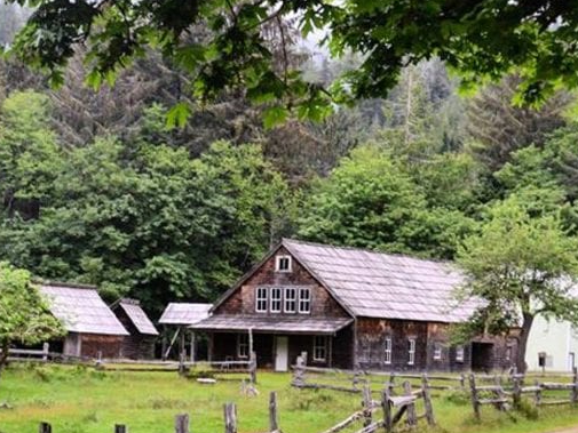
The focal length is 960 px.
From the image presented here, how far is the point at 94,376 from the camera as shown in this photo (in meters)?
42.2

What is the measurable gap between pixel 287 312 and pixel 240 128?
26.5 metres

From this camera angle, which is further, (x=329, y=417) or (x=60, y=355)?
(x=60, y=355)

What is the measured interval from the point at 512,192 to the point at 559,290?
3496cm

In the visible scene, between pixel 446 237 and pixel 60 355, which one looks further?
pixel 446 237

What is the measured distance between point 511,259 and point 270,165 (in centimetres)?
3487

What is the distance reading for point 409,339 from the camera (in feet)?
169

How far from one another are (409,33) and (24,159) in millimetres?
63100

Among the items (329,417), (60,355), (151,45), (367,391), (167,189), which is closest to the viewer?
(151,45)

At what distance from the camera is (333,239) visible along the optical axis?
227 ft

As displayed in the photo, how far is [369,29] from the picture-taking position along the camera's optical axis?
1041 cm

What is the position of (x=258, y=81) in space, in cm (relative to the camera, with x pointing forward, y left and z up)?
(1003, 33, 142)

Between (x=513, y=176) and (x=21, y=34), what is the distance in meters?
69.7

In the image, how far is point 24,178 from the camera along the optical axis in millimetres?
69666

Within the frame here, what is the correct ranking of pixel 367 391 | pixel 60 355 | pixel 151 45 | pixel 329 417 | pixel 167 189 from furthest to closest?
pixel 167 189 → pixel 60 355 → pixel 329 417 → pixel 367 391 → pixel 151 45

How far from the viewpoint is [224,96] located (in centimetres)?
7303

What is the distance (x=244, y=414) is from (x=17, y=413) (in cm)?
638

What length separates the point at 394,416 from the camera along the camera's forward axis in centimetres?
2278

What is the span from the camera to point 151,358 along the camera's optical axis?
63594 millimetres

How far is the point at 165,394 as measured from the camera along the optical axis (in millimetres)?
33987

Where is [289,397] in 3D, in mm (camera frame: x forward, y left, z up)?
(32690, 14, -6145)

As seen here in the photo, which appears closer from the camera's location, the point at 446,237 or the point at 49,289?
the point at 49,289

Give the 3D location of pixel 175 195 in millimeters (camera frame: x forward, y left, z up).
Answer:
(65810, 7854, 1430)
